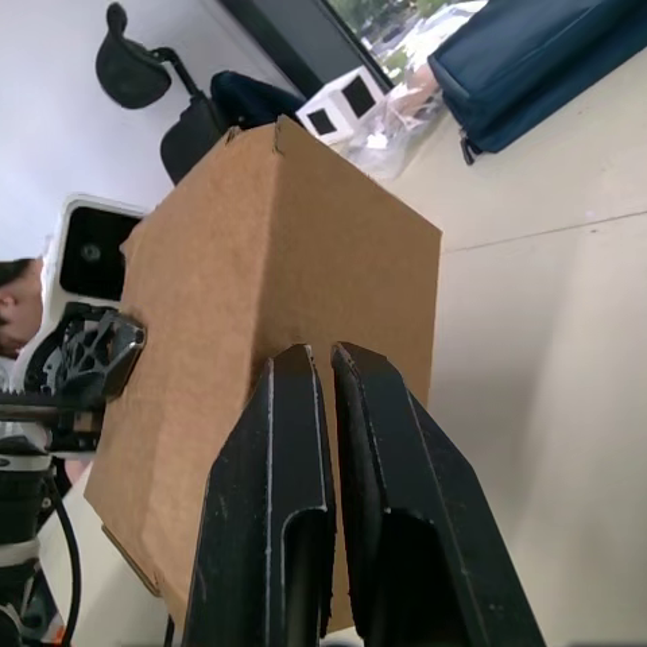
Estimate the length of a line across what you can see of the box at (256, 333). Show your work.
True span ~ 13.1 cm
Opposite edges: (91, 481), (402, 204)
Span in pixels = sqrt((402 - 91)**2 + (481 - 204)**2) = 416 px
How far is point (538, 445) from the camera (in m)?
0.221
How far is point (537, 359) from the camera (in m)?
0.250
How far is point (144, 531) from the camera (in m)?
0.123
